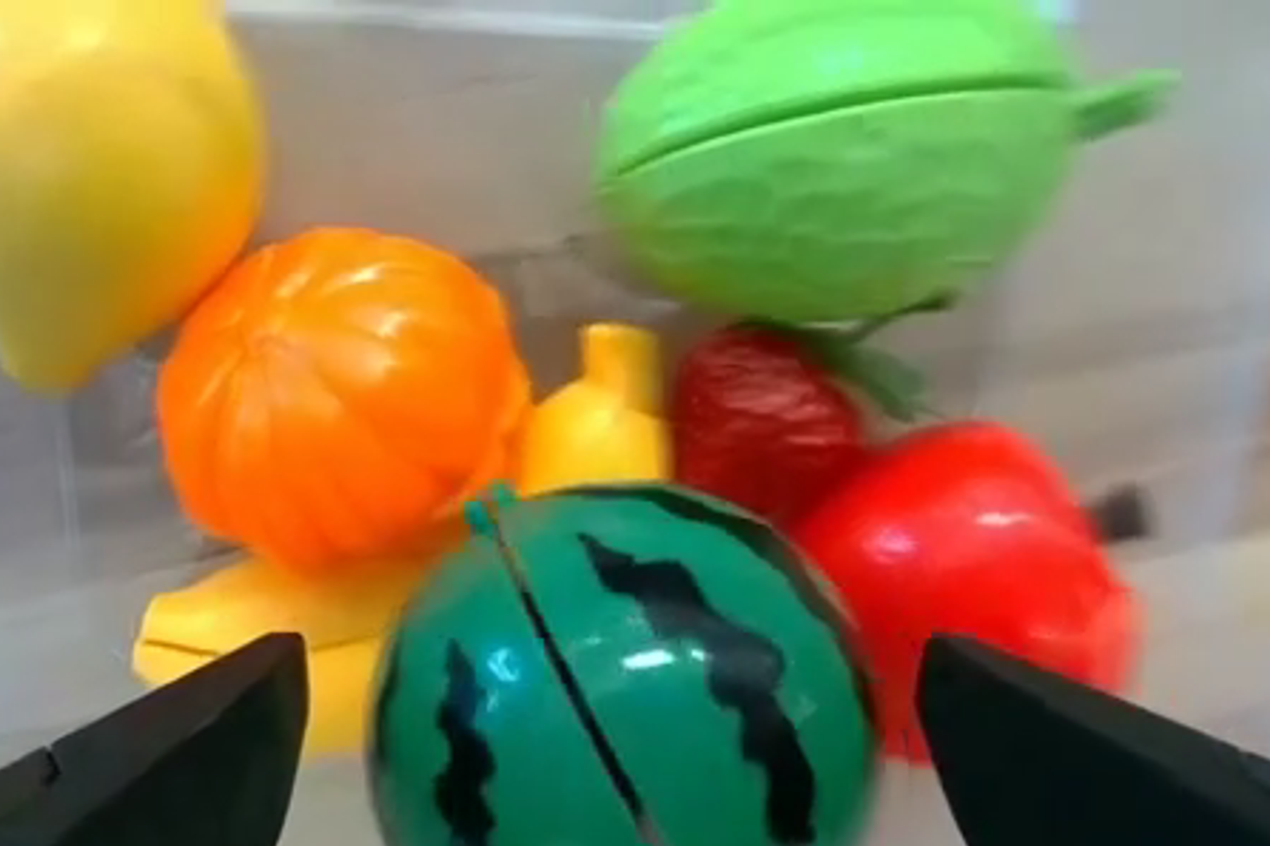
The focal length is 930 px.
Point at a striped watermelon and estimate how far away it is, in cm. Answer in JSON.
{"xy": [613, 724], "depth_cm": 9.4}
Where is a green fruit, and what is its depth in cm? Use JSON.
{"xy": [844, 143], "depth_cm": 11.4}
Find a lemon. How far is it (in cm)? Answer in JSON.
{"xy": [89, 158], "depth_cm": 11.4}
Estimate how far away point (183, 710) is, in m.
0.082
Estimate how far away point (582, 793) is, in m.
0.094
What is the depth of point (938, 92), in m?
0.113
